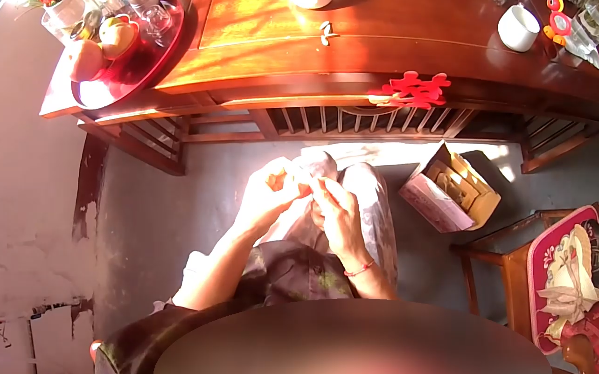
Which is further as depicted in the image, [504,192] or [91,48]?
[504,192]

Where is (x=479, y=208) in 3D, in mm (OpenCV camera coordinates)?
(604, 77, 822)

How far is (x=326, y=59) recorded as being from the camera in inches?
17.36

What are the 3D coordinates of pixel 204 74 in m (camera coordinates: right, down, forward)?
(-0.169, -0.200, 0.462)

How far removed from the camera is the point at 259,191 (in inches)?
15.54

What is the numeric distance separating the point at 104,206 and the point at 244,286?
1.153m

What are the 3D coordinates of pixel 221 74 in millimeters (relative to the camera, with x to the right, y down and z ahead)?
(-135, -194, 458)

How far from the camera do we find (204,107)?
22.79 inches

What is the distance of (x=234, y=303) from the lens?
37.9cm

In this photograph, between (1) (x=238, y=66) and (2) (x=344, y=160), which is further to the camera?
(2) (x=344, y=160)

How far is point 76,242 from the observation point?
3.299 ft

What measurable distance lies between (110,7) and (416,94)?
744 mm

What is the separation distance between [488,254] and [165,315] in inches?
33.37

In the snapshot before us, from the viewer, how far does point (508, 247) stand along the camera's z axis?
0.990 meters

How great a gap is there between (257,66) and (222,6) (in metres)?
0.197

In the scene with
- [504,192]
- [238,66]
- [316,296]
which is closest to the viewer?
[316,296]

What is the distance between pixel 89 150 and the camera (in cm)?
110.5

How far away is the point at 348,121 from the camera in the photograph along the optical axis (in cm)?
102.0

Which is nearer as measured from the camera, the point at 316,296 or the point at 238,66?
the point at 316,296

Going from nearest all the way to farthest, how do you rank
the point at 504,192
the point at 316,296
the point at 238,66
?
the point at 316,296 < the point at 238,66 < the point at 504,192

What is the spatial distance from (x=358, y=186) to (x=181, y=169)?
0.858 m

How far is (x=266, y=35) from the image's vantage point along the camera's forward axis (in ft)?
1.525

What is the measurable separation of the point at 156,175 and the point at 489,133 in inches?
61.97
